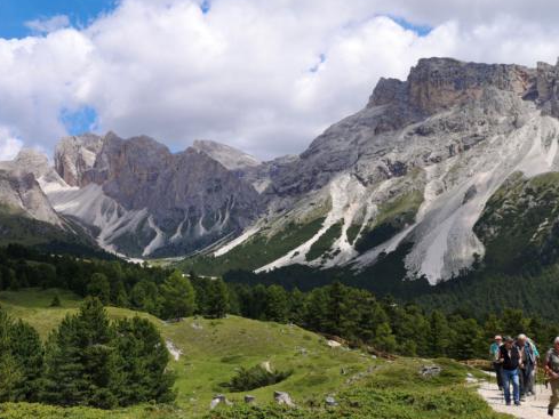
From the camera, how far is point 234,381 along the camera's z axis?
59057 mm

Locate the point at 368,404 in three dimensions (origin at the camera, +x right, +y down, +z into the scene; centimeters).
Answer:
(430, 963, 2517)

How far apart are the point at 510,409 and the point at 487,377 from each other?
17312mm

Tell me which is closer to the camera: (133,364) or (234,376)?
(133,364)

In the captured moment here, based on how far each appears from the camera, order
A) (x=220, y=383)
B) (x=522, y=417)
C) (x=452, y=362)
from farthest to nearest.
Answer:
(x=220, y=383), (x=452, y=362), (x=522, y=417)

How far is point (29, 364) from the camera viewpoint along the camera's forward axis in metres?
52.9

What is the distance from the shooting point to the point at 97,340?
157 ft

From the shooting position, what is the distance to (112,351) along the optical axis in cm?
4733

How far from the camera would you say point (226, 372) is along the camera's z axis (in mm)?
68691

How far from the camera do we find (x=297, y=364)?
65590 mm

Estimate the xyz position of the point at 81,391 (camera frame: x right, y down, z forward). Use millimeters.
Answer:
(-18349, 16955, 44686)

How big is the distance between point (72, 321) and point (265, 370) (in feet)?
85.3

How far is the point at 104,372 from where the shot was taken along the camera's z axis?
152 feet

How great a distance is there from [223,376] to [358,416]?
158 ft

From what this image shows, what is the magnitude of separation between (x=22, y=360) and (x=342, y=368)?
34487 millimetres

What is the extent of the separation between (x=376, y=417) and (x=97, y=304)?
35.6 m

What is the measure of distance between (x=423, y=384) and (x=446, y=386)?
281 cm

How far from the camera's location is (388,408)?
24734mm

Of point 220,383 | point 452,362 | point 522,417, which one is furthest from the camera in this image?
point 220,383

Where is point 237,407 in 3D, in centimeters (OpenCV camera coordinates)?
(-204, 958, 2401)

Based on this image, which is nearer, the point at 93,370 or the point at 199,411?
the point at 199,411

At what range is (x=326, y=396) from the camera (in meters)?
29.4
